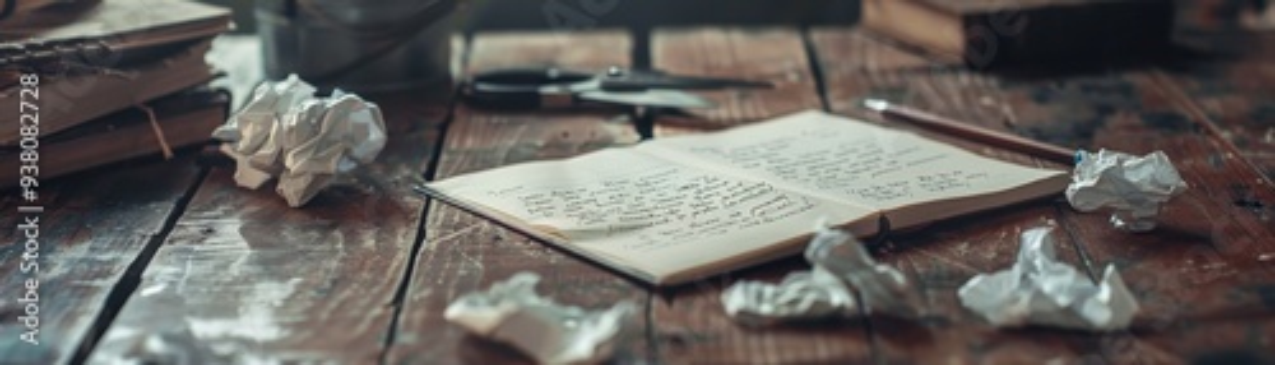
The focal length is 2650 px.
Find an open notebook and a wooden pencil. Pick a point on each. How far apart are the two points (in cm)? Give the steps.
Open notebook: pixel (743, 195), depth ≈ 118.7 cm
Wooden pencil: pixel (972, 131), depth ≈ 131.2 cm
Gap across the image ≈ 12.3 cm
Depth gap = 131.2 − 118.7 = 12.5 cm
Straight-line distance = √(gap across the image² + depth gap²) = √(12.3² + 12.5²) = 17.5 cm
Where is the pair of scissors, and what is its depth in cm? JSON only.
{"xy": [592, 88], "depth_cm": 141.6}
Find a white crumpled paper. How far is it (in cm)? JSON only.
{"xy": [824, 287], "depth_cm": 106.1}
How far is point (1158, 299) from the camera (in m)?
1.072
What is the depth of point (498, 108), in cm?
141.2
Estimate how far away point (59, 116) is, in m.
1.247
